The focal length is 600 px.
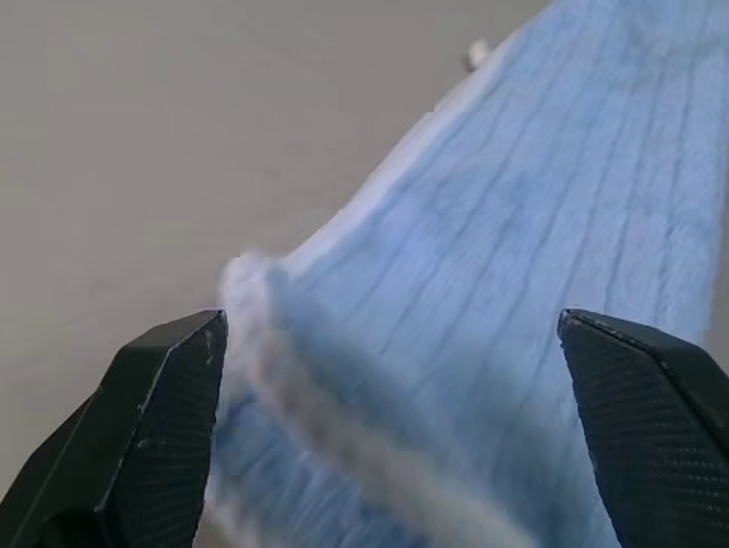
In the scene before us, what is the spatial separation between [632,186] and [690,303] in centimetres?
4.3

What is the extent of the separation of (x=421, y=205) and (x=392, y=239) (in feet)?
0.051

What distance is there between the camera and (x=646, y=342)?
0.080 m

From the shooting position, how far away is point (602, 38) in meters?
0.223

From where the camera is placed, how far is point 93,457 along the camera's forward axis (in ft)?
0.200

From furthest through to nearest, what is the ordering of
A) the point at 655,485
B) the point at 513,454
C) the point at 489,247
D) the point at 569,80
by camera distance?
the point at 569,80
the point at 489,247
the point at 513,454
the point at 655,485

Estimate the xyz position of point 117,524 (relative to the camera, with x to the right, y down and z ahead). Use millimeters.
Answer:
(-25, 26, 59)

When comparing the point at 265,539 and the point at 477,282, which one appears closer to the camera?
the point at 265,539

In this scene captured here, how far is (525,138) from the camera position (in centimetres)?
18.3

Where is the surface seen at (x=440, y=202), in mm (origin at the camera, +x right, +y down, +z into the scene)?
(20, -19, 156)

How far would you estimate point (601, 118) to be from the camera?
0.197 meters

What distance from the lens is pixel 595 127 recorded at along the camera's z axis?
193 millimetres

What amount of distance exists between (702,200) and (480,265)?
8.0 cm

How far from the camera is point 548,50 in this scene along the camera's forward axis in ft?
0.721

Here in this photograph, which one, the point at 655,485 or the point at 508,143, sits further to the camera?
the point at 508,143

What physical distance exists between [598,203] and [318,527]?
121mm

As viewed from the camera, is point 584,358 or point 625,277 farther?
point 625,277

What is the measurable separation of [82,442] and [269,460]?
0.036 metres

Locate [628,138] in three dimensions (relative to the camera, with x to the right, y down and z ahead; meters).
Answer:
(0.083, -0.043, 0.192)

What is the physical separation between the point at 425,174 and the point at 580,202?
44 mm

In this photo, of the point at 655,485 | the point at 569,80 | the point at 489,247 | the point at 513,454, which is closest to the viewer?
the point at 655,485

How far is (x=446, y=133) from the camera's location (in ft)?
0.589

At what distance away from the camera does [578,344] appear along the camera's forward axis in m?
0.100
